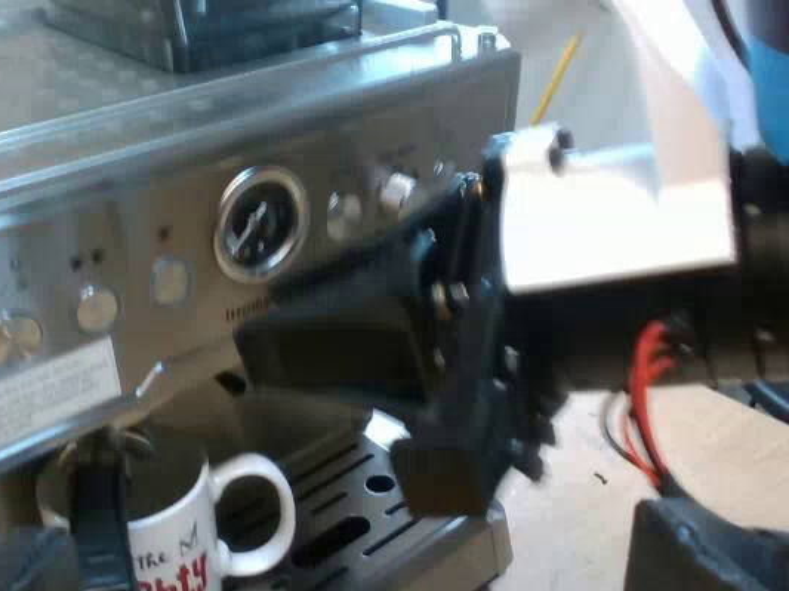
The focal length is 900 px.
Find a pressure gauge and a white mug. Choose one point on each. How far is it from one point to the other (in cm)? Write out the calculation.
Pressure gauge: at (264, 206), depth ~ 34.5 cm
White mug: at (178, 554), depth ~ 42.1 cm
Gap across the image ~ 15.5 cm
Depth gap = 42.1 - 34.5 = 7.6 cm
Distance = sqrt(gap across the image**2 + depth gap**2) = sqrt(15.5**2 + 7.6**2) = 17.3 cm
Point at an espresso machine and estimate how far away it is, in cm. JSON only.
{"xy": [67, 166], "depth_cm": 28.5}
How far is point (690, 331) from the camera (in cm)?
20.8
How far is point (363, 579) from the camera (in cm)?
49.7
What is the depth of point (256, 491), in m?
0.559
